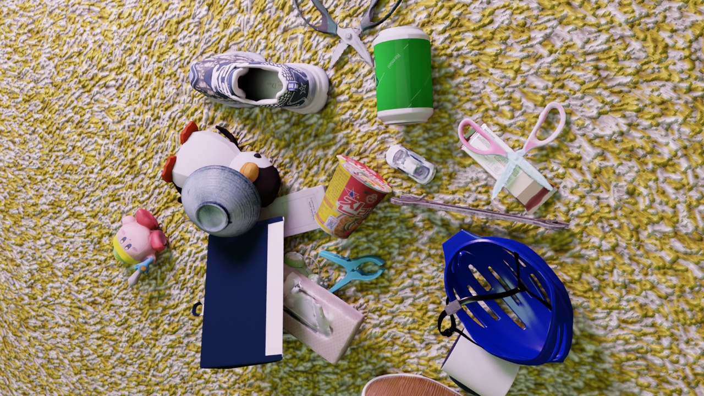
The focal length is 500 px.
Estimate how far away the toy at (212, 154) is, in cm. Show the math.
Edge pixels: (165, 161), (281, 182)
True size parallel to the image plane ≈ 21.2 cm
Size in pixels = sqrt((281 - 165)^2 + (182 - 161)^2) = 118 px
Depth = focal length * true size / size in pixels = 500 * 21.2 / 118 = 89.8 cm
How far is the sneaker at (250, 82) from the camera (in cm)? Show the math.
Edge pixels: (188, 74), (329, 88)
True size parallel to the image plane ≈ 24.0 cm
Size in pixels = sqrt((329 - 188)^2 + (88 - 74)^2) = 142 px
Depth = focal length * true size / size in pixels = 500 * 24.0 / 142 = 84.5 cm
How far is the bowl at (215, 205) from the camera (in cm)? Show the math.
Edge pixels: (181, 201), (261, 201)
True size parallel to the image plane ≈ 13.1 cm
Size in pixels = 261 - 181 = 80 px
Depth = focal length * true size / size in pixels = 500 * 13.1 / 80 = 81.9 cm
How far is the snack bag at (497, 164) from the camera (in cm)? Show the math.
Edge pixels: (468, 130), (544, 202)
True size parallel to the image plane ≈ 16.2 cm
Size in pixels = sqrt((544 - 468)^2 + (202 - 130)^2) = 105 px
Depth = focal length * true size / size in pixels = 500 * 16.2 / 105 = 77.1 cm
